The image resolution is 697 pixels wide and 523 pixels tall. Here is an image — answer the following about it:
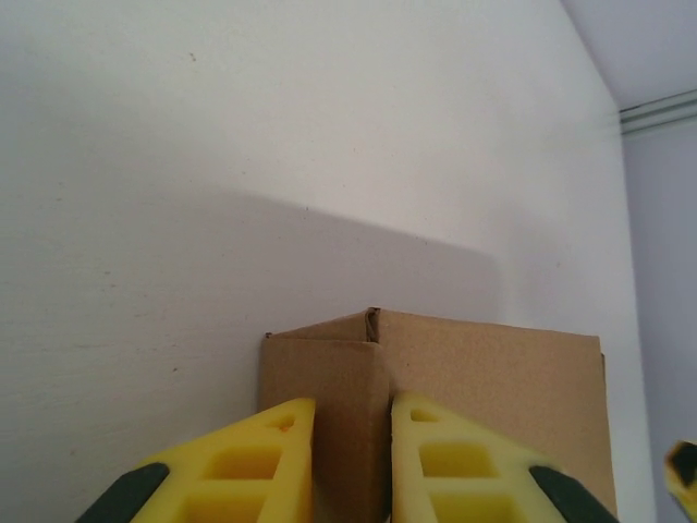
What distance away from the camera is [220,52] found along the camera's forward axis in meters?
0.113

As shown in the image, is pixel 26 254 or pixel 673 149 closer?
pixel 26 254

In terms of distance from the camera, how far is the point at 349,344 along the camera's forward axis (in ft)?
0.289

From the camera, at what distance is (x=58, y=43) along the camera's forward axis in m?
0.084

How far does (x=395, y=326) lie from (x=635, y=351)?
59.4 centimetres

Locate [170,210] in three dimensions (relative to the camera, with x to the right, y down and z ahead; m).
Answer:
(-0.040, -0.012, 0.099)

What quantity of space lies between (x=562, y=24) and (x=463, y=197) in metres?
0.315

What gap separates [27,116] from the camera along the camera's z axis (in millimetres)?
79

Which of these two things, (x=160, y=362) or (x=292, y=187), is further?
(x=292, y=187)

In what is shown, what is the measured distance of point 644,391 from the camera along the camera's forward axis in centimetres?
58.1

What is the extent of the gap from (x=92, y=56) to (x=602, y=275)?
477 millimetres

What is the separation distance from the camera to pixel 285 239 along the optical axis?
0.407 ft

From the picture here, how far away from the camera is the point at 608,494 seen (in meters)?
0.178

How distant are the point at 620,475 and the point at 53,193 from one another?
1.738ft

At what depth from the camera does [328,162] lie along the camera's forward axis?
0.462 feet

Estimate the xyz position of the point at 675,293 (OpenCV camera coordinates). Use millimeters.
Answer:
(473, 46, 604)

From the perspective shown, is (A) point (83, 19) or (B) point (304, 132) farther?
(B) point (304, 132)

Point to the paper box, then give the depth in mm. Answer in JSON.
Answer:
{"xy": [490, 381], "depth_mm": 119}
